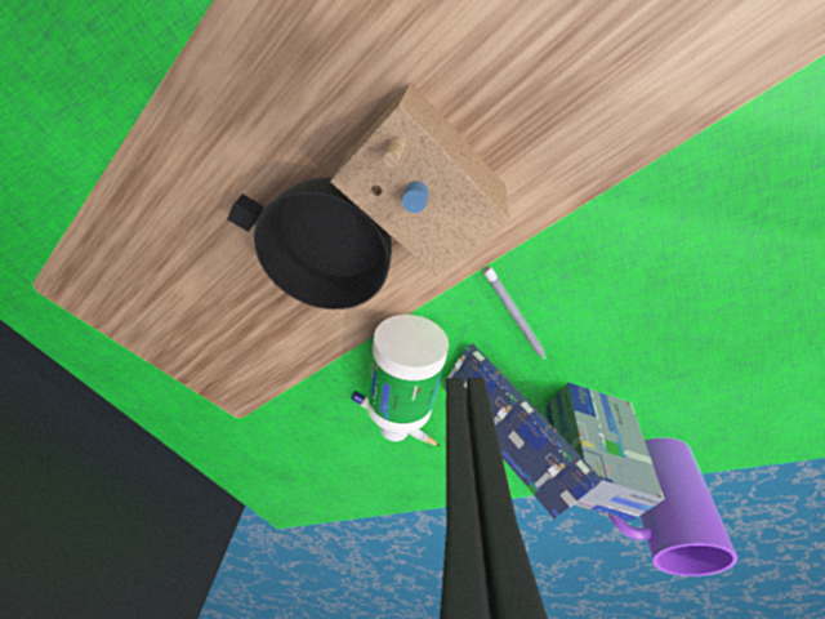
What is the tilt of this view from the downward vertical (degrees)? 40
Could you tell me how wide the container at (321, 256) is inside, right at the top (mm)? 95
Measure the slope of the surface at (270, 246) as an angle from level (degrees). 83
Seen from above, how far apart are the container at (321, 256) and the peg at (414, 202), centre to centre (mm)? 92
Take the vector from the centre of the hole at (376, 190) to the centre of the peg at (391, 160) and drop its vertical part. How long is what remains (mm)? 32
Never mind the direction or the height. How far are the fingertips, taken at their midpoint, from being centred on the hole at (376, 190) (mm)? 57
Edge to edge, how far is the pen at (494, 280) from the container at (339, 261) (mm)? 76
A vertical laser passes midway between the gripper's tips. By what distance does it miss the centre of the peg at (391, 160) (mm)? 46
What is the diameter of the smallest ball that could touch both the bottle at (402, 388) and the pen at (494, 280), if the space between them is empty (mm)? 56
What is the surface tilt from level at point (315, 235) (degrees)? 0
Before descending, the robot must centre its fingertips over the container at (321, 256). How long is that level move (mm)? 123
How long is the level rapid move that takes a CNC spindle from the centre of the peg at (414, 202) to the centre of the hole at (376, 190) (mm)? 25
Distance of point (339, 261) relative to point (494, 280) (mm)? 127
